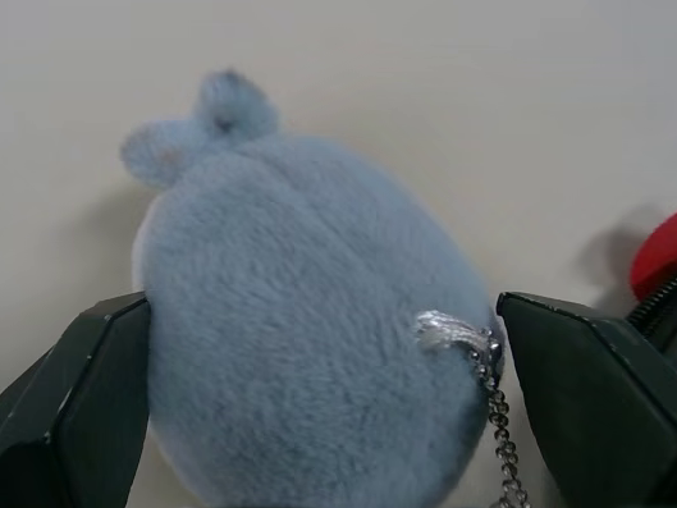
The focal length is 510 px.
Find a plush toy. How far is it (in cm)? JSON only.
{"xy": [287, 264], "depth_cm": 8.7}
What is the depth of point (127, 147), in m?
0.12
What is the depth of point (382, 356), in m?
0.08
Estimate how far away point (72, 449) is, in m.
0.06
